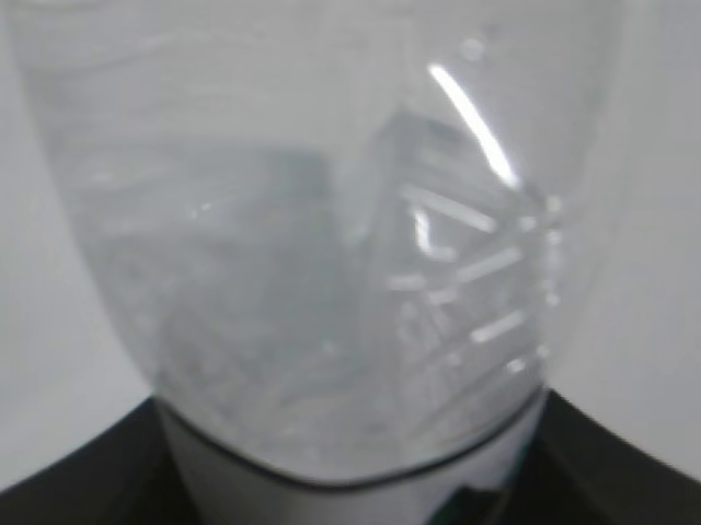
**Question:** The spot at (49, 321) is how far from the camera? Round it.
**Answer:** The spot at (49, 321) sits about 30cm away.

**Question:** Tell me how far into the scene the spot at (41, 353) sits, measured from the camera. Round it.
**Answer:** The camera is 29cm from the spot at (41, 353).

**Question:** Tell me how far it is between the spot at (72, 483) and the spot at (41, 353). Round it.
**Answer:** Estimated: 27cm.

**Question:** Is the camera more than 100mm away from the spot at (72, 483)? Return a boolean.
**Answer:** false

